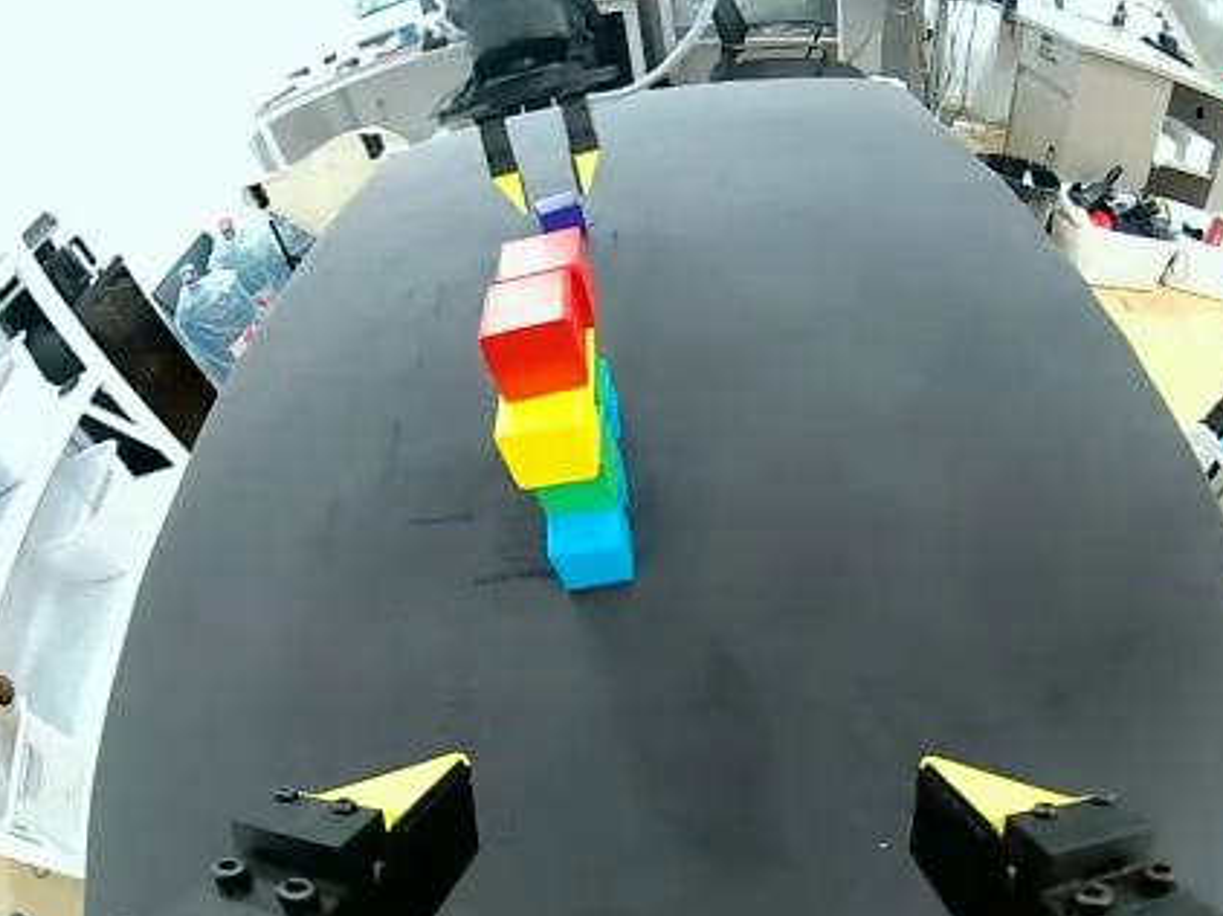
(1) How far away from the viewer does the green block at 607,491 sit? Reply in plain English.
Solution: Looks like 9.2 in.
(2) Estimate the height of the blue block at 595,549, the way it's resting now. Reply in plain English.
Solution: It stands 1.3 in high.
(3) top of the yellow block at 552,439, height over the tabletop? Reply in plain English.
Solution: It reaches 3.5 in.
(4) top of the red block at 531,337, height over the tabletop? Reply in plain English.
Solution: It reaches 4.6 in.
